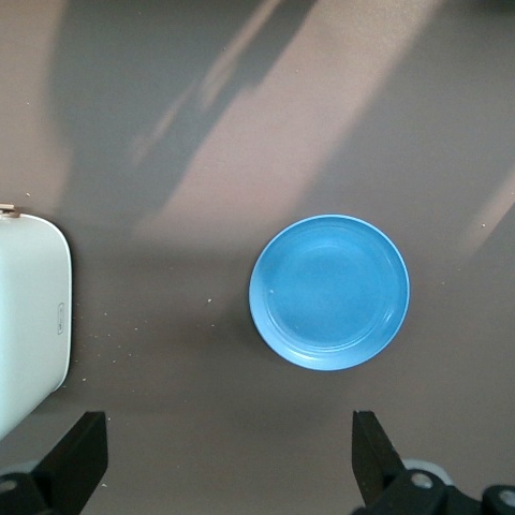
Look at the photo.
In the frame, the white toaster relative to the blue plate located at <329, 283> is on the left.
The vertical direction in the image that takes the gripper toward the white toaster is up.
